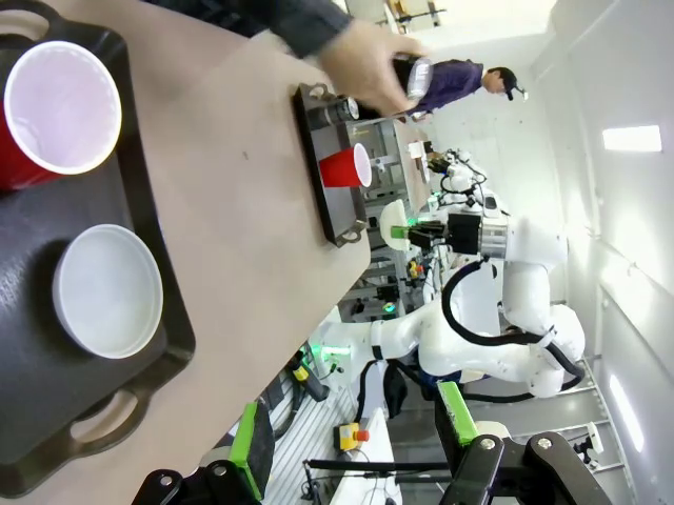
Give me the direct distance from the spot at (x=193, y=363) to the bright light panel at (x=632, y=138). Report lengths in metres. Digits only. 3.652
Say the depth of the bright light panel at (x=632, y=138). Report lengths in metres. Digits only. 2.454
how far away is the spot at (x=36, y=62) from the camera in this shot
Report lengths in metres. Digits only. 0.193
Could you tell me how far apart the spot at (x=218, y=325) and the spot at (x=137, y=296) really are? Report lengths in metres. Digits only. 0.228
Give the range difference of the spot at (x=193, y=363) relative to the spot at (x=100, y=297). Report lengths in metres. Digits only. 0.160
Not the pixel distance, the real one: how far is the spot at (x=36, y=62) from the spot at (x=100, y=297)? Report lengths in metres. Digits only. 0.233
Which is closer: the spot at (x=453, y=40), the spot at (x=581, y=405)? spot at (x=581, y=405)
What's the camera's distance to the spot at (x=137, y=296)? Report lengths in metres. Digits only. 0.357
